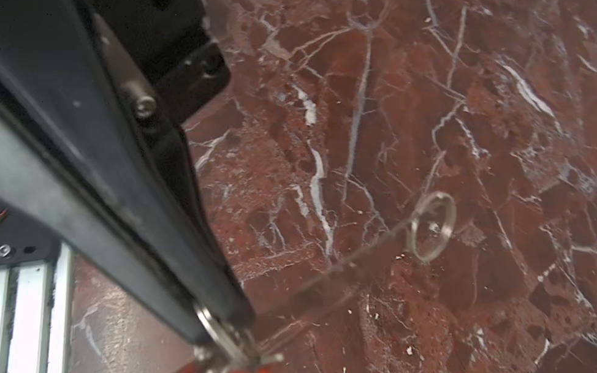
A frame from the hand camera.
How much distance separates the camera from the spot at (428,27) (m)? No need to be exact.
From the viewpoint of this photo, the spot at (428,27) is 0.55 m away.
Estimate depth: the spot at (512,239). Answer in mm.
The depth of the spot at (512,239) is 413 mm.
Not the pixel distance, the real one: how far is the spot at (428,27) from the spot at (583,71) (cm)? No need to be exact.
The spot at (428,27) and the spot at (583,71) sit about 22 cm from each other.
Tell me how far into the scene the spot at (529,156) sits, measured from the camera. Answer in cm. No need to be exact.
From the lens, the spot at (529,156) is about 46 cm away.
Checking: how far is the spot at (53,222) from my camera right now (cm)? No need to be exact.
The distance between the lens and the spot at (53,222) is 8 cm.
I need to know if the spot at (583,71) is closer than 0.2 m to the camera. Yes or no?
No.
